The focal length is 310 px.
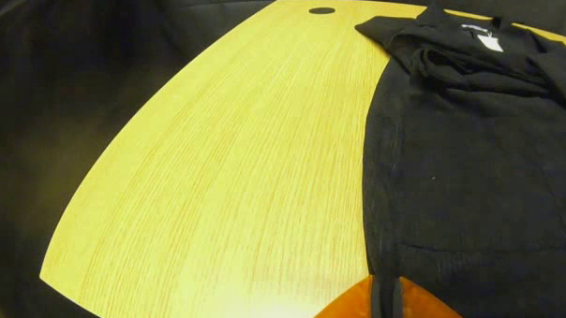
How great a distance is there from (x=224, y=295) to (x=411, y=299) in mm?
95

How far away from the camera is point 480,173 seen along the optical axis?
0.557 ft

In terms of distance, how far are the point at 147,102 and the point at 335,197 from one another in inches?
9.26

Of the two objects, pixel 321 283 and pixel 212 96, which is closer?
pixel 321 283

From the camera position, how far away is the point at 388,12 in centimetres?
46.5

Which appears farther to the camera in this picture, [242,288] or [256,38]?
[256,38]

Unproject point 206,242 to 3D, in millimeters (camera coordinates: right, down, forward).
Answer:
(-48, 54, 166)

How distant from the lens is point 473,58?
0.251 meters

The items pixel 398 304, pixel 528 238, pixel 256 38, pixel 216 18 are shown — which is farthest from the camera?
pixel 216 18

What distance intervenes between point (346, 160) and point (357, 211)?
4.7 cm

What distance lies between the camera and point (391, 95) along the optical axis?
0.806 feet

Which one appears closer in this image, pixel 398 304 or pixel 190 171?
pixel 398 304

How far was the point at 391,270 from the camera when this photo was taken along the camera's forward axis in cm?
13.7

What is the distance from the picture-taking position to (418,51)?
26.9 cm

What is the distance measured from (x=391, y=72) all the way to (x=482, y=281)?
23.7 centimetres

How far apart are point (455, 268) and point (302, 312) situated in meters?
0.085

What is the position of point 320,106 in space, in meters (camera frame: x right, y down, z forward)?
(0.031, -0.051, 0.250)

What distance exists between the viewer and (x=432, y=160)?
0.188m

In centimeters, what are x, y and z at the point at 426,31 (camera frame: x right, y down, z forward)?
(15.4, -17.2, 28.4)

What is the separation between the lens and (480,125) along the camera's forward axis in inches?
8.09

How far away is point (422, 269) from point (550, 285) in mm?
79

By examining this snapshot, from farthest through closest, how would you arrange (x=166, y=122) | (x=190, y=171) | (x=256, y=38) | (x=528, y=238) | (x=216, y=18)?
(x=216, y=18), (x=256, y=38), (x=166, y=122), (x=190, y=171), (x=528, y=238)

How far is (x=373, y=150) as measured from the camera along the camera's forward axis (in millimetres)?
199
